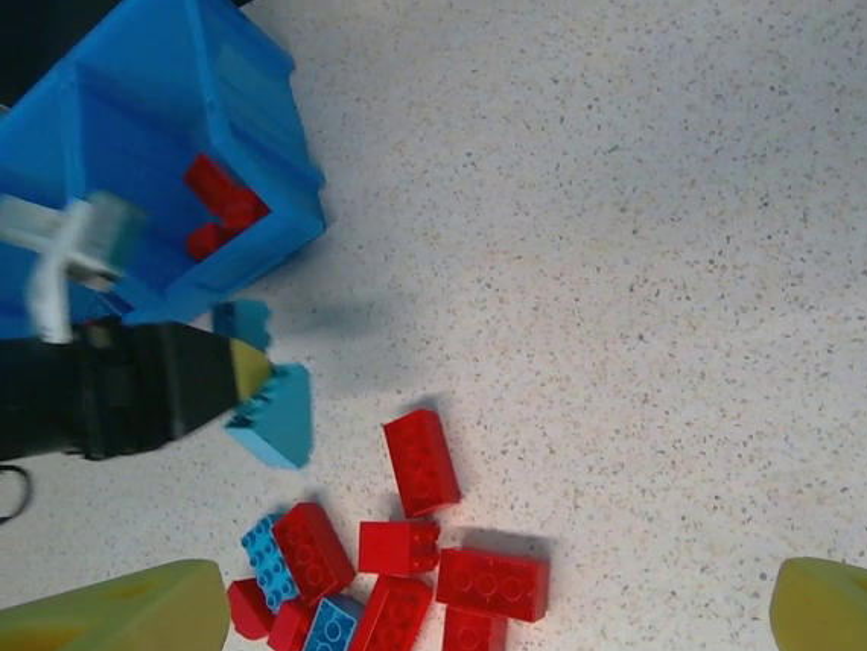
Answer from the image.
Question: is the taller red block at <312, 551> left of the jaws
(a) No
(b) Yes
Answer: (b) Yes

Question: Looking at this frame, how far are the fingertips from the red lego at <414, 437>?
(a) 9 cm
(b) 30 cm
(c) 16 cm
Answer: (b) 30 cm

Question: how far do the fingers have to go forward to get to the taller red block at <312, 551>
(a) 24 cm
(b) 16 cm
(c) 54 cm
(d) 36 cm
Answer: (a) 24 cm

